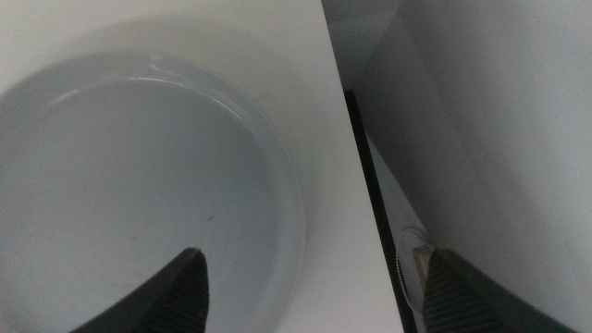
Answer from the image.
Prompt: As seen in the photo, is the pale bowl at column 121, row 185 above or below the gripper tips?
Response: above

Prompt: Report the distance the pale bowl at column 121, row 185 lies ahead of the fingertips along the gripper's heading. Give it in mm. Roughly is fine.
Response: 108

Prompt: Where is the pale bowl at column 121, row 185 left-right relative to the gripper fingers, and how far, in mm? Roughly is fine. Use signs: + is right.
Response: -100

